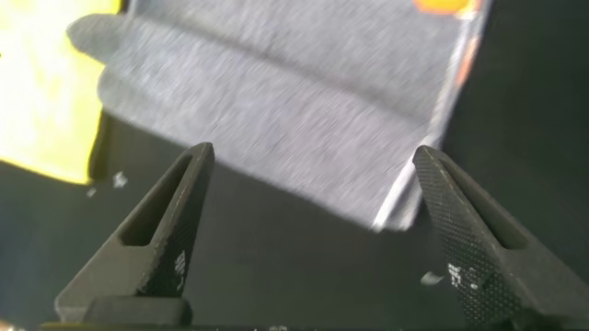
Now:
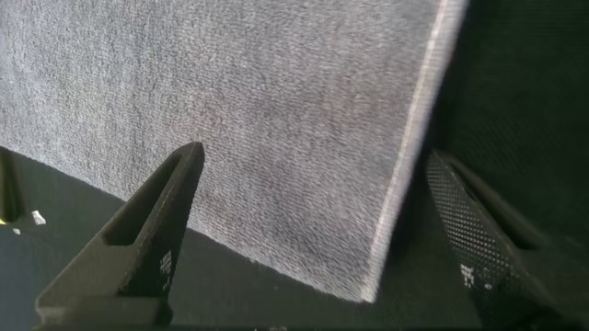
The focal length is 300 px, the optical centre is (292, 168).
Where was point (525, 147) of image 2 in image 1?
[505, 131]
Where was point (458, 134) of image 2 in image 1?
[467, 122]
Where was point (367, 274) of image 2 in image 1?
[404, 210]
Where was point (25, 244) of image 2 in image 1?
[94, 204]
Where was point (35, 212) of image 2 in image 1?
[117, 175]
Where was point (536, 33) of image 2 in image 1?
[509, 69]
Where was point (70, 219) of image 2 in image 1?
[151, 181]
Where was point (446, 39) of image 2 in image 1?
[462, 66]
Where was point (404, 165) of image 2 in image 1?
[434, 136]
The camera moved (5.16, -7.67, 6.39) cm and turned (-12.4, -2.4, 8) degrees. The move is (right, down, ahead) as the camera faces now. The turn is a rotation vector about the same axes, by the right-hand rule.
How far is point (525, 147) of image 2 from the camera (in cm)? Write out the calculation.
Same point in image 1: (505, 131)
Lens distortion: small
Without the rotation = (505, 131) rotated by (12.4, 2.4, -8) degrees = (527, 26)
Disparity in y = 26 - 147 = -121 px
Pixels from centre = 26 - 168 = -142 px
Depth = (focal length * move down - pixels from centre * move ahead) / disparity = (300 * (-7.67) - (-142) * 6.39) / (-121) = (-2301 - (-907.38)) / (-121) = -1393.62 / (-121) = 11.5 cm
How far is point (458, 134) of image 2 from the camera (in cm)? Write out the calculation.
Same point in image 1: (467, 122)
Lens distortion: small
Without the rotation = (467, 122) rotated by (12.4, 2.4, -8) degrees = (484, 22)
Disparity in y = 22 - 134 = -112 px
Pixels from centre = 22 - 168 = -146 px
Depth = (focal length * move down - pixels from centre * move ahead) / disparity = (300 * (-7.67) - (-146) * 6.39) / (-112) = (-2301 - (-932.94)) / (-112) = -1368.06 / (-112) = 12.2 cm
